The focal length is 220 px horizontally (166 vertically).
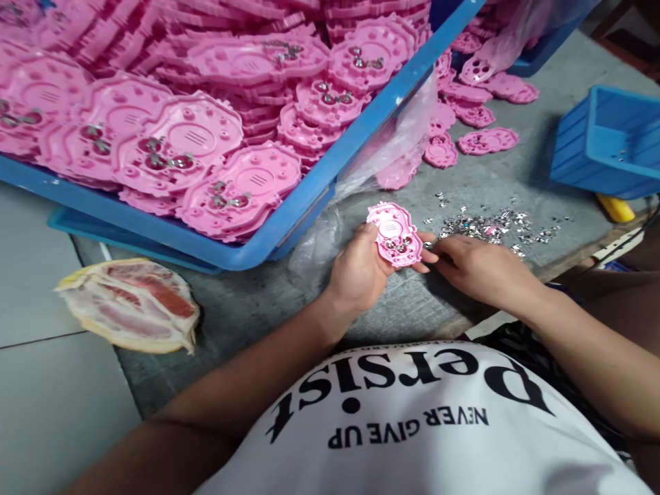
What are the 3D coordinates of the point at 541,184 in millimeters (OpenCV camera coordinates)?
(323, -129, 293)

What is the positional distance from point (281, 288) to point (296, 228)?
0.393 ft

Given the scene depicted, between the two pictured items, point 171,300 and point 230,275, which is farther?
point 230,275

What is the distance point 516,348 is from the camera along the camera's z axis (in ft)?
0.99

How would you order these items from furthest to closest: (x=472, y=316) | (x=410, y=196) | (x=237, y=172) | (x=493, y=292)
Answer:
(x=410, y=196), (x=472, y=316), (x=493, y=292), (x=237, y=172)

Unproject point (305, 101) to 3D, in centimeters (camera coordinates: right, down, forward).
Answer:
(-1.8, -14.8, 17.0)

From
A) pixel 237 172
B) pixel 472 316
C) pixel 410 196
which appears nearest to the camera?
pixel 237 172

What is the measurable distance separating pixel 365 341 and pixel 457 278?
15.3 centimetres

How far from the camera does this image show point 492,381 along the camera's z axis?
5.87 inches

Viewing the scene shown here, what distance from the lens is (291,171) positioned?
165mm

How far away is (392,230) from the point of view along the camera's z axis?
9.54 inches

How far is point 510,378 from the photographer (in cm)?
14.8

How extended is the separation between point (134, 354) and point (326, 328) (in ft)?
0.86

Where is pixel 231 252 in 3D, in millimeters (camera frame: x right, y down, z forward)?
(-66, 4, 157)

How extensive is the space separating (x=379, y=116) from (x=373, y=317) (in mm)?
276

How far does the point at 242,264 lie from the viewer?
0.508 ft

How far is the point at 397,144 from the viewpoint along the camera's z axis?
27.2 cm

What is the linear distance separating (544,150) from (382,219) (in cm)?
33.0

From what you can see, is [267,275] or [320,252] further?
[267,275]

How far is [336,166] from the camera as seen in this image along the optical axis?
0.17 m

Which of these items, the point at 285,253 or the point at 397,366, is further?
the point at 285,253

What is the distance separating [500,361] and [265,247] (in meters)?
0.22

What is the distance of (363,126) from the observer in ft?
0.55
